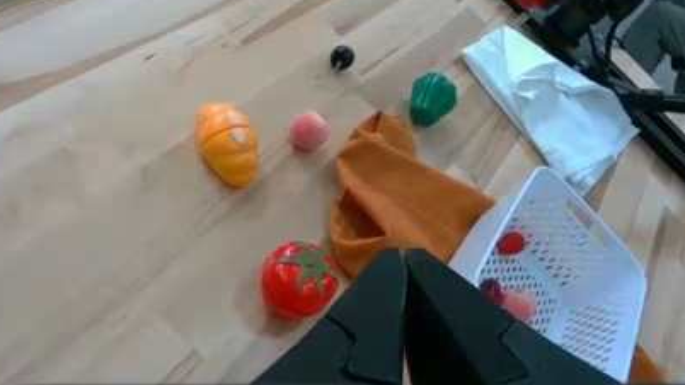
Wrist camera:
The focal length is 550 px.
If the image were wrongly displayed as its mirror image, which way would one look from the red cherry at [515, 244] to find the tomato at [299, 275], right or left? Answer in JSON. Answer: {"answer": "right"}
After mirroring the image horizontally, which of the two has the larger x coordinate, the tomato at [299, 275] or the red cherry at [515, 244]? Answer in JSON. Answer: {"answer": "the tomato"}
